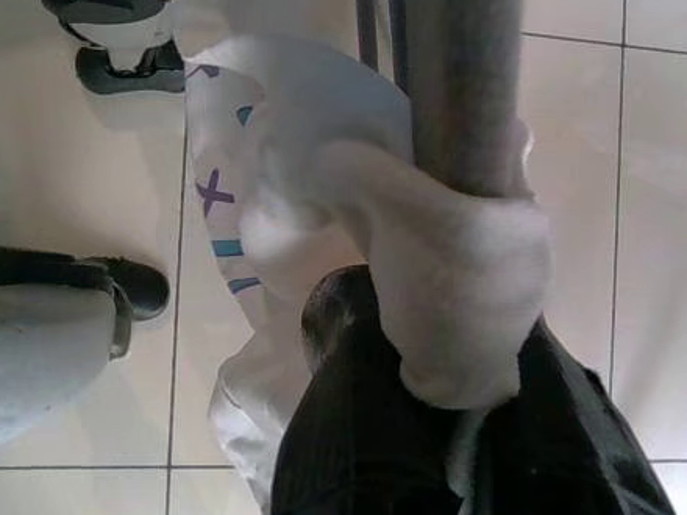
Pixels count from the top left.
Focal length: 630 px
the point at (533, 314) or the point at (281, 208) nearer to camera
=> point at (533, 314)
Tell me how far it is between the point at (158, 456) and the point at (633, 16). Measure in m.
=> 0.832
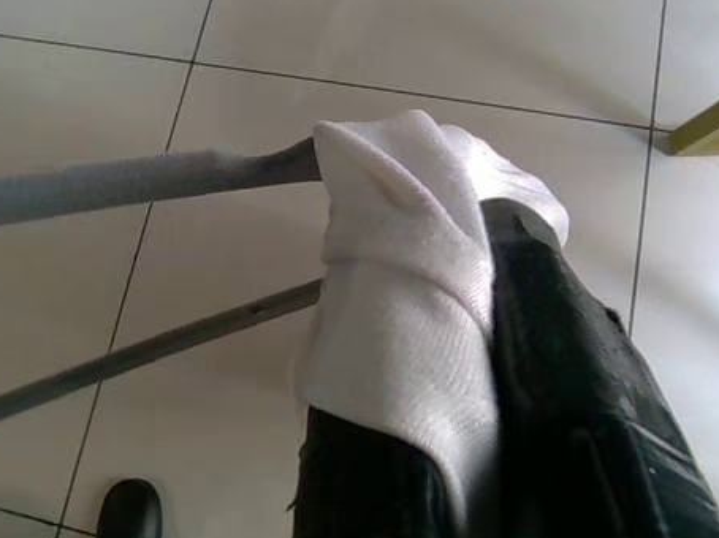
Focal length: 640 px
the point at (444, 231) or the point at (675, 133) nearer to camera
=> point at (444, 231)
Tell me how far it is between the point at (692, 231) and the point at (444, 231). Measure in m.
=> 0.748
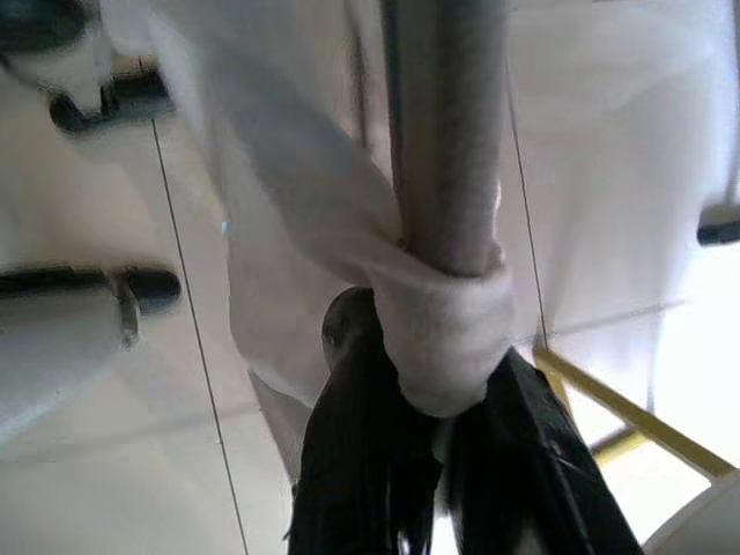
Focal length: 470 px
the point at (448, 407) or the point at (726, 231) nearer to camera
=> point at (448, 407)
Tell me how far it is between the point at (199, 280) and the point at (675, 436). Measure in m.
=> 0.678
